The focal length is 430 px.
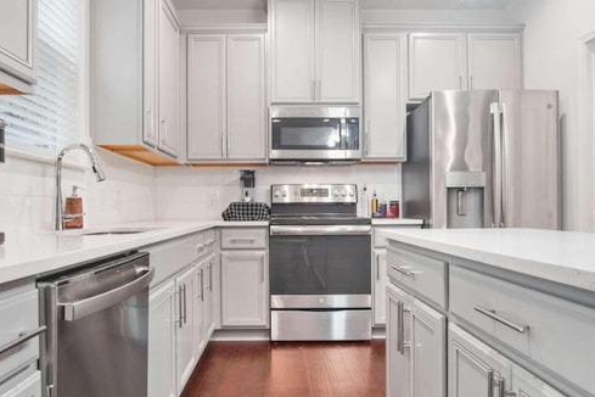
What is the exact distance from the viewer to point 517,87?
3.74 metres

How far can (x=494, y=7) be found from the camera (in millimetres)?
4054

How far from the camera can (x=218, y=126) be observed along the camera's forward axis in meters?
3.63

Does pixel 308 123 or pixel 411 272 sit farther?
pixel 308 123

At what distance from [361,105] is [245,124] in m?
0.99

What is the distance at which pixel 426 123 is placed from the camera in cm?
333

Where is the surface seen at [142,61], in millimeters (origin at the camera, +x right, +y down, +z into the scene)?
(-927, -817, 2595)

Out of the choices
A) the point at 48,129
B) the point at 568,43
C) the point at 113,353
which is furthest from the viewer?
the point at 568,43

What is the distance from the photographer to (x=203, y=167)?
12.8 feet

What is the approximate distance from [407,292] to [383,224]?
1.73 metres

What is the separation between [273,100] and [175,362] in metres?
2.25

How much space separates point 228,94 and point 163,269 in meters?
2.17

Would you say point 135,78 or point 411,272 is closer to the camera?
point 411,272

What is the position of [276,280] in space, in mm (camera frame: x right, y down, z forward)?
(-160, 634, 3270)

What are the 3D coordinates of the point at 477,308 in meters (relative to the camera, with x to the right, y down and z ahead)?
(0.45, 0.28, 1.08)

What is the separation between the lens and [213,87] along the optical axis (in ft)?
11.9

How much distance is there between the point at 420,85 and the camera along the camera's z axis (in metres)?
3.72

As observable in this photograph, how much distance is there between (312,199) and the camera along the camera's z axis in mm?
3781

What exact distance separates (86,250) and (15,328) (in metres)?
0.30

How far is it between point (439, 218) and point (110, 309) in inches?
101

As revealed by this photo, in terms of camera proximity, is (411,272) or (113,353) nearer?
(113,353)

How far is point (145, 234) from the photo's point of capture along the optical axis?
158 centimetres

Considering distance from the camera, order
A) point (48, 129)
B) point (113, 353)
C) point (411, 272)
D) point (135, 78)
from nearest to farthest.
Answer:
point (113, 353)
point (411, 272)
point (48, 129)
point (135, 78)
